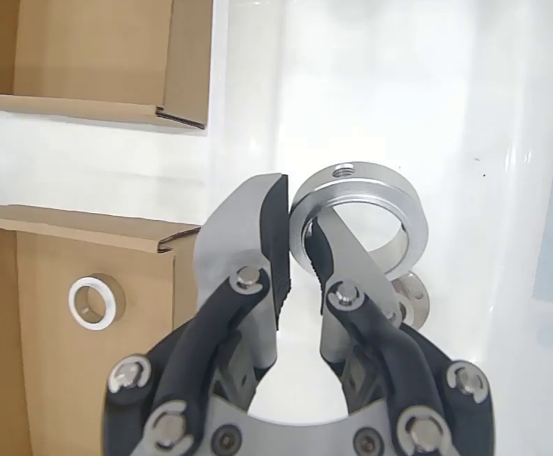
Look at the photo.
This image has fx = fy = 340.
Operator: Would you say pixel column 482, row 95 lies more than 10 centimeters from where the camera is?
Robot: Yes
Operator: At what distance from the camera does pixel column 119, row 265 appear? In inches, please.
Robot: 12.1 inches
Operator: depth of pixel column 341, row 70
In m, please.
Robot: 0.239 meters
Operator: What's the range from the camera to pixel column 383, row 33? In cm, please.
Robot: 22.8 centimeters
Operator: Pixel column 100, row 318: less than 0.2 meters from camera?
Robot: No
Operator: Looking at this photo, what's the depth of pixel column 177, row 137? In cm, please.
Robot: 27.9 centimeters
